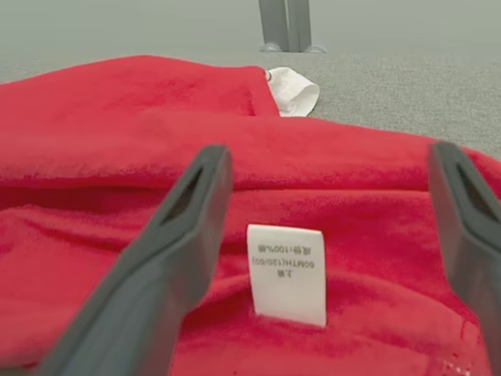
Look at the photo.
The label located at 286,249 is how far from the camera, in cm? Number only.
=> 15.9
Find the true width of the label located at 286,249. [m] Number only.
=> 0.025
